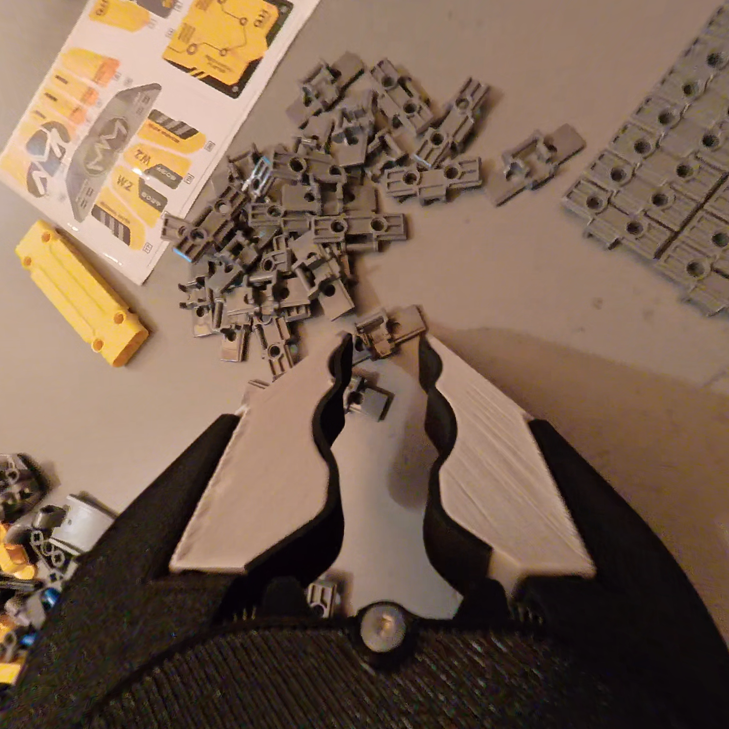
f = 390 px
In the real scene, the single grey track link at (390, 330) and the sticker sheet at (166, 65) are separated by 7.2 in, point to point.
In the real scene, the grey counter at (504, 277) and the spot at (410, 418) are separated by 2.6 in, point to point.
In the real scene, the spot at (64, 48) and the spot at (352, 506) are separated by 11.4 in, point to point.
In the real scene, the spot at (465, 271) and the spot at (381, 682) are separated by 5.4 in, point to point.
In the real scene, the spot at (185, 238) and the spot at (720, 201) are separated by 7.8 in, point to point.
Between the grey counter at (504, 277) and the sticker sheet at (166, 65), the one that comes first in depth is the grey counter.
